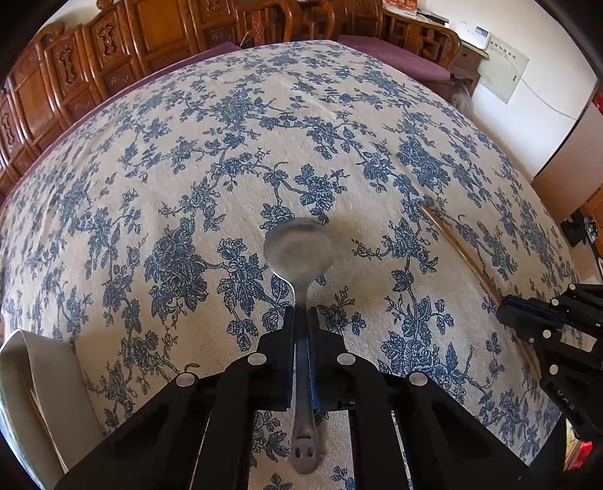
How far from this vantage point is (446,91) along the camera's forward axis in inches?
27.68

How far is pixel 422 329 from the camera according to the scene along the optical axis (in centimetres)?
12.7

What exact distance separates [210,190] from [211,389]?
145 millimetres

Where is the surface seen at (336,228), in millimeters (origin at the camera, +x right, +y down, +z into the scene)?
(24, -19, 155)

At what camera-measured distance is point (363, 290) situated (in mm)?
138

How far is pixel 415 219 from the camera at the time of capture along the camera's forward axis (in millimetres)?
160

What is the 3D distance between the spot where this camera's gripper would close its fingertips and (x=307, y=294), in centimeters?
1.4

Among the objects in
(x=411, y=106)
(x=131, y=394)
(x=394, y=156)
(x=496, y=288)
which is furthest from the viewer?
(x=411, y=106)

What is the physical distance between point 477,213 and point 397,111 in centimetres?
16.0

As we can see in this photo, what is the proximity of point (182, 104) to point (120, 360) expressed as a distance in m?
0.305

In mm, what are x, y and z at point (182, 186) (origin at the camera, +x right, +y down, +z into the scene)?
(-99, -59, 170)

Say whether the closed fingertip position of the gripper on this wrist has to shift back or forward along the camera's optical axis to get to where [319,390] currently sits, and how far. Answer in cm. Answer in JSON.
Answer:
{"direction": "back", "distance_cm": 6.3}

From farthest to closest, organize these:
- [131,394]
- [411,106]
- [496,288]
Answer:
[411,106] → [496,288] → [131,394]

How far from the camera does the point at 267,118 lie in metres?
0.205

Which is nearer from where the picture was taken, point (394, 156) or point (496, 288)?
point (496, 288)

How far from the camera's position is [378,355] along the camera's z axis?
0.121 m

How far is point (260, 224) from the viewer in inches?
6.09

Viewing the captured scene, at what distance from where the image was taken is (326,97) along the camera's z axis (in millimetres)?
232

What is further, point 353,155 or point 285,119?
point 285,119

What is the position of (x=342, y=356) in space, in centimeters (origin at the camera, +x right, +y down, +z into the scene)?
(1.6, 3.8, 8.1)

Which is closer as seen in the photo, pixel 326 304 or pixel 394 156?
pixel 326 304

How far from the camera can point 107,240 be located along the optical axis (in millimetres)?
148

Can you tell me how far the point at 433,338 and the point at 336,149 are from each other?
0.170 m

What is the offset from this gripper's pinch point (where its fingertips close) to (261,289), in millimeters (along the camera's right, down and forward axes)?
(-24, -15, 6)

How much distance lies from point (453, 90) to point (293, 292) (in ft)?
5.448

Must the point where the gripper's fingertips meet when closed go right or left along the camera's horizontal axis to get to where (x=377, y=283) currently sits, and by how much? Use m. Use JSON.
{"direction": "right", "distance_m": 0.048}

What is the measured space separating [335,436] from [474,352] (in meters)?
0.109
